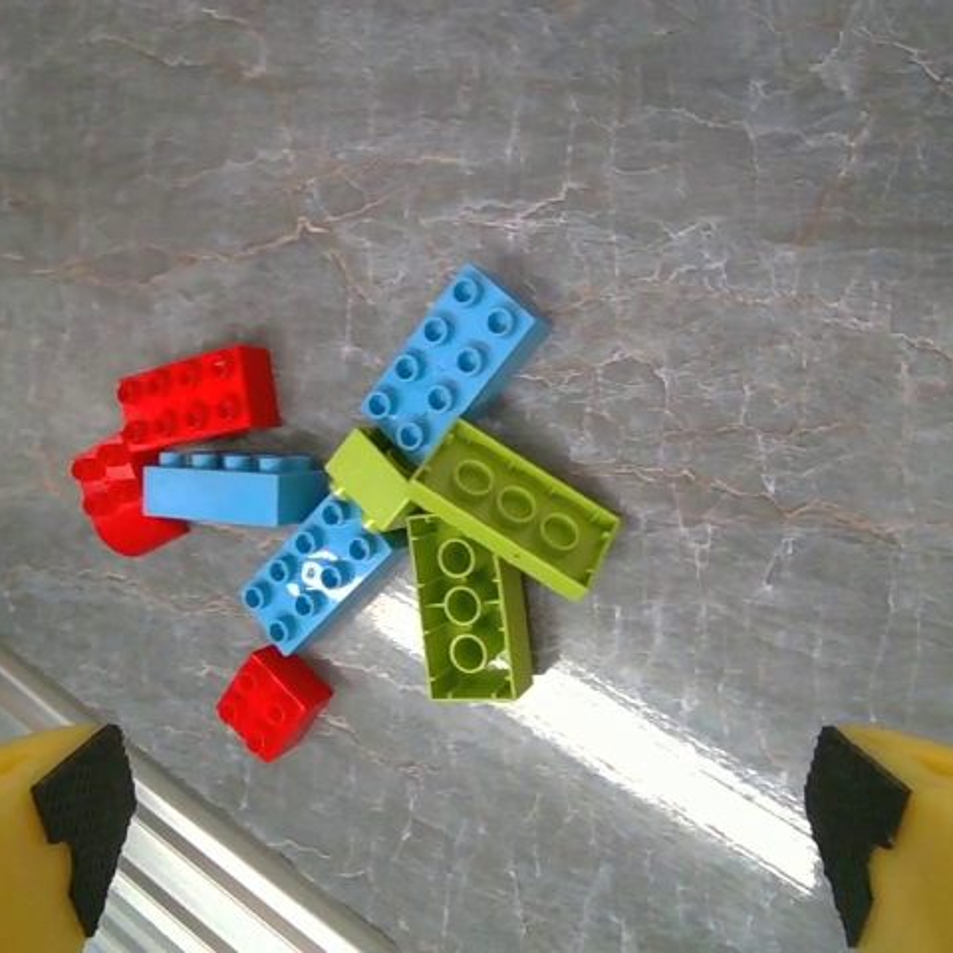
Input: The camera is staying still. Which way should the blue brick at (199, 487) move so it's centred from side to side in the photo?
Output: Right
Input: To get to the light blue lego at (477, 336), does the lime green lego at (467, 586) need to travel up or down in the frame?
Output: Up
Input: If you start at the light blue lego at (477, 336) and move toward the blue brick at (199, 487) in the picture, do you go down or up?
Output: Down
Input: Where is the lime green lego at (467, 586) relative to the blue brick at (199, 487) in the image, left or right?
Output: Right
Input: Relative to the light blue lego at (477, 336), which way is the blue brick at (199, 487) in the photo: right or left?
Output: Left
